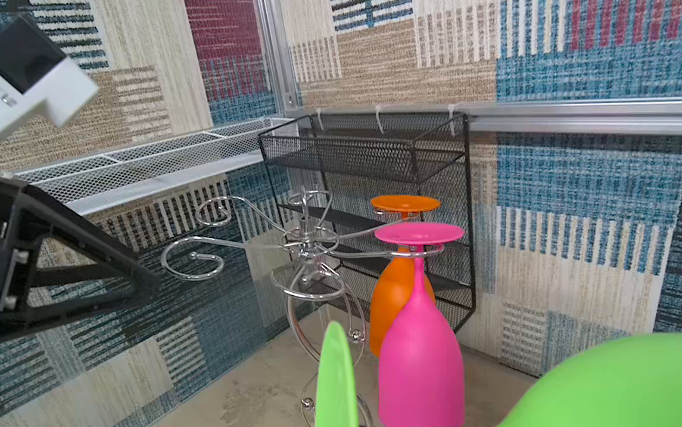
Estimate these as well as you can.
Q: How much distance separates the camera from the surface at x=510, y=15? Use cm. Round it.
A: Roughly 51 cm.
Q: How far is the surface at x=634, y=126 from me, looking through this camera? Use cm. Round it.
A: Roughly 41 cm.
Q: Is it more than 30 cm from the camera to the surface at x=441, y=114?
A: Yes.
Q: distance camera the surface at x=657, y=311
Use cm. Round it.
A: Roughly 49 cm.
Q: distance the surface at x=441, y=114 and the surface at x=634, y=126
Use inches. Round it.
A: Roughly 9 in.
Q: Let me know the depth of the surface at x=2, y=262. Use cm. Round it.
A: Roughly 19 cm.
